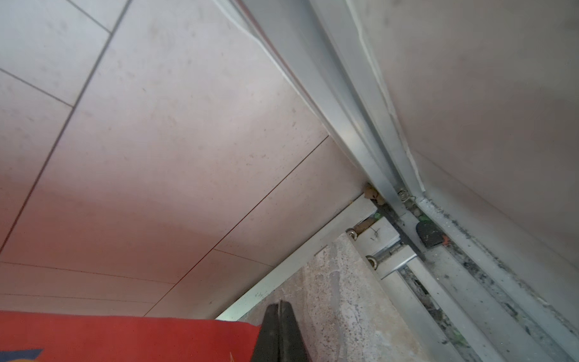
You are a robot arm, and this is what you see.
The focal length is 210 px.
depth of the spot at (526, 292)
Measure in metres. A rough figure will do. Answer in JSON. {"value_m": 0.15}
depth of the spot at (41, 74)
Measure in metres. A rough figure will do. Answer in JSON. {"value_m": 0.09}
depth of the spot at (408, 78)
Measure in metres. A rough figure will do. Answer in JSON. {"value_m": 0.09}
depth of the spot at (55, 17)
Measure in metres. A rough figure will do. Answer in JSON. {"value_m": 0.08}
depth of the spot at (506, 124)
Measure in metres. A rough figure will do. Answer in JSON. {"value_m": 0.07}
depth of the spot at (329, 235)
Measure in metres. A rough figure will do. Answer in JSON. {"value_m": 0.22}
